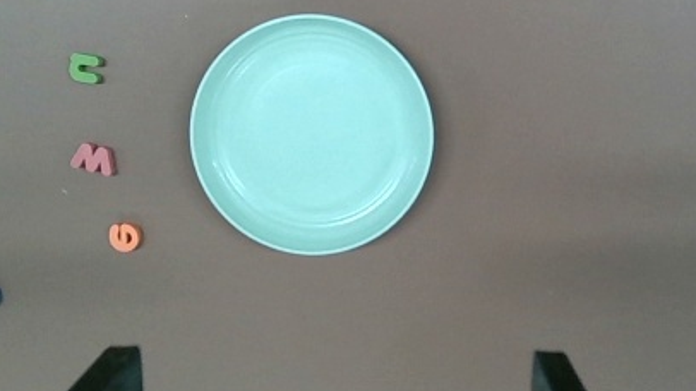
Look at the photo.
tool tip to the blue plate at [311, 112] along axis: 397 millimeters.
the blue plate at [311, 112] L-R distance from jaws: Left by 48 millimeters.
Image-frame vertical shift to point the fingers at the blue plate at [311, 112]: Up.
